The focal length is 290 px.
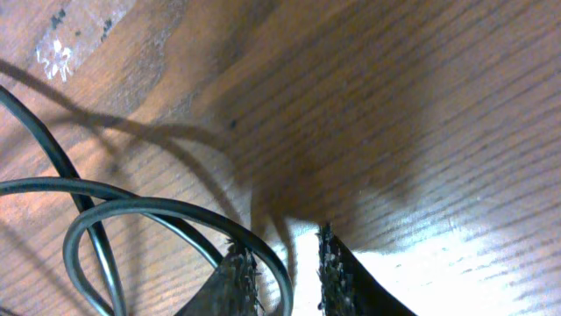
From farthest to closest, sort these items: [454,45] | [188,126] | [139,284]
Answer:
[139,284] > [188,126] > [454,45]

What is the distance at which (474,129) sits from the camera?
78mm

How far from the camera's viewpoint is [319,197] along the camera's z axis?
0.309 ft

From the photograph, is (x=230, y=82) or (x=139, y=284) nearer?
(x=230, y=82)

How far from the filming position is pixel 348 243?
9.7 centimetres

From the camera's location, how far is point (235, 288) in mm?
72

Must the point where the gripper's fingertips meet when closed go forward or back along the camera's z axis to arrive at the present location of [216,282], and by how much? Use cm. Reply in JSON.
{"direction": "back", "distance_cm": 2.7}

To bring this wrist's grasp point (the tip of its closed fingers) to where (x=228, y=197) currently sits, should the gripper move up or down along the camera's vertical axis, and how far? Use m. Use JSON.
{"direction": "up", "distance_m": 0.020}

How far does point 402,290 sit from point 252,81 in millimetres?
87

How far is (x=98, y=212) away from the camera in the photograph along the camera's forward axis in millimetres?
95

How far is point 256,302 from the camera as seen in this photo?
3.84 inches

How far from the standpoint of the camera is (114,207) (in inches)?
3.67

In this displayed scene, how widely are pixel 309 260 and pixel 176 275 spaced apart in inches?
2.30

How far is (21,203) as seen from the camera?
0.13 meters

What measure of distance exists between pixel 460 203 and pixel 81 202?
0.13 meters

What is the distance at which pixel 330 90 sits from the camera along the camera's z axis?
0.08 meters

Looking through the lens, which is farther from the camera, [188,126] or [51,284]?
[51,284]

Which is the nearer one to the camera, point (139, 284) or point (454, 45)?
point (454, 45)

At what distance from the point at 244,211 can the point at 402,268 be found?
57 millimetres

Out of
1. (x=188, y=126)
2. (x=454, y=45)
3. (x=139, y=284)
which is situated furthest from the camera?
(x=139, y=284)

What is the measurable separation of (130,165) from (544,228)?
0.14m

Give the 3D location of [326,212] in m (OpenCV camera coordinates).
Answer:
(0.016, 0.019, 0.095)

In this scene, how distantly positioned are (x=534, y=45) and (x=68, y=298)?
206 mm

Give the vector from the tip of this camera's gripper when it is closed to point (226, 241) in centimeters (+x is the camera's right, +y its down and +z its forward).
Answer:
(-1.9, -0.3, 1.3)

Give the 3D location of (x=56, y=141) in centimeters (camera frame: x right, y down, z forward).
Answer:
(-8.5, -0.6, 10.8)

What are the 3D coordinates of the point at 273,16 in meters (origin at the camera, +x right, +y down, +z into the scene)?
(-0.001, -0.040, 0.081)

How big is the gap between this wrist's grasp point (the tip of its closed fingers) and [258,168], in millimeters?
31
